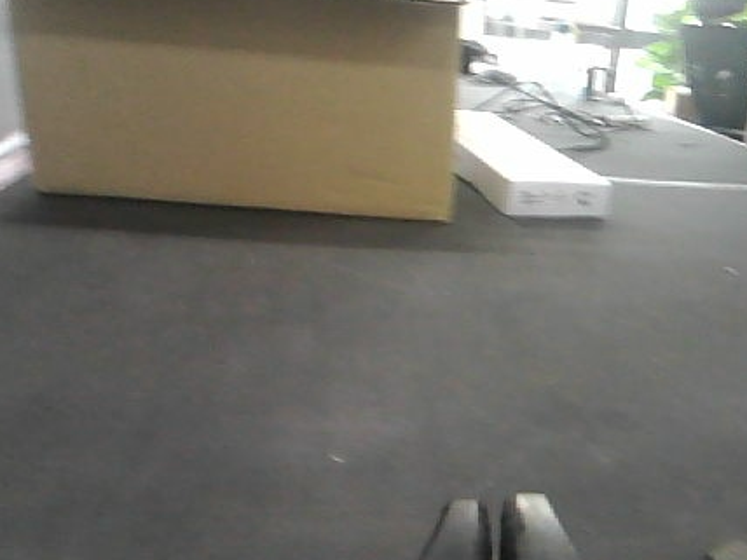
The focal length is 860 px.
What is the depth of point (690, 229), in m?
1.109
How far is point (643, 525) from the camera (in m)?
0.461
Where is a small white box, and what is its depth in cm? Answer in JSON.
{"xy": [522, 177], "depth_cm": 108.0}
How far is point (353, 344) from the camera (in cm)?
65.5
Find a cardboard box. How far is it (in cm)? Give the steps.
Pixel: (180, 81)
Edges: (19, 69), (452, 101)
Apparent span = √((452 − 19)² + (101 − 69)²) = 434 px
Real span ≈ 44.6 cm
Distance from the camera = focal length × real span / apparent span = 860 × 44.6 / 434 = 88.4 cm
